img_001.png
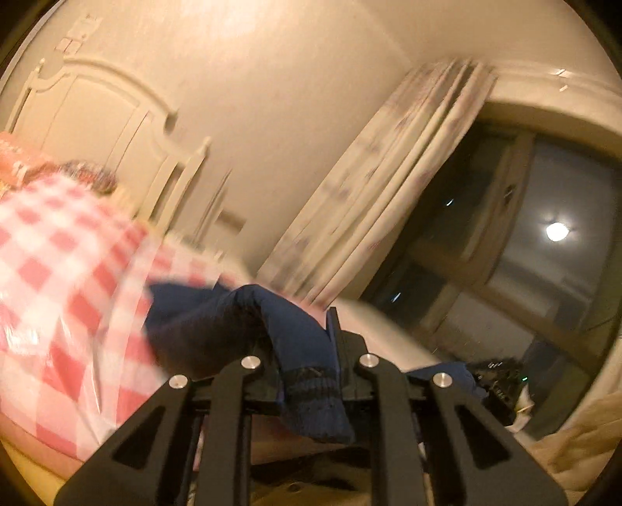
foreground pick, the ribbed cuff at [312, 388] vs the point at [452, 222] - The ribbed cuff at [312, 388].
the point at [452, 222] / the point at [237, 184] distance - 124.5 centimeters.
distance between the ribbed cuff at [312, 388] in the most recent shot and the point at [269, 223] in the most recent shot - 148.5 centimeters.
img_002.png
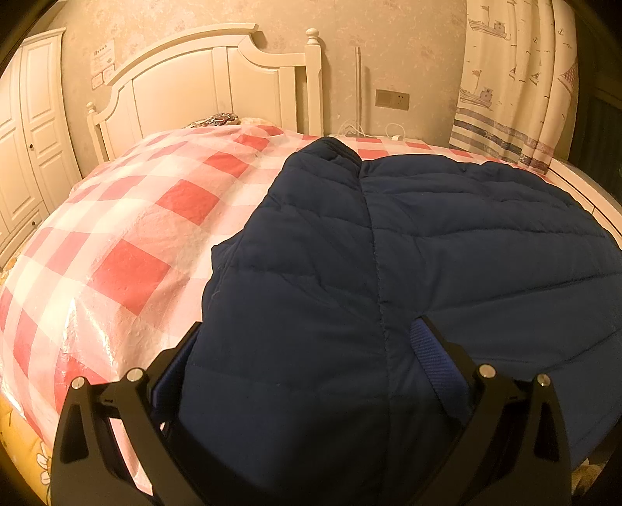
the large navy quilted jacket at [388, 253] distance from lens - 13.0 centimeters.
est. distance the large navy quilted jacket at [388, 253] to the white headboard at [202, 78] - 123.7 centimeters.
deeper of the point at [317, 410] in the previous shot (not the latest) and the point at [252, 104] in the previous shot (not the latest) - The point at [252, 104] in the previous shot (not the latest).
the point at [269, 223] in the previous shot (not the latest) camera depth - 151.1 centimeters.
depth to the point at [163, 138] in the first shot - 97.8 centimeters.
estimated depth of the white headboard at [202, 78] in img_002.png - 83.6 centimeters.
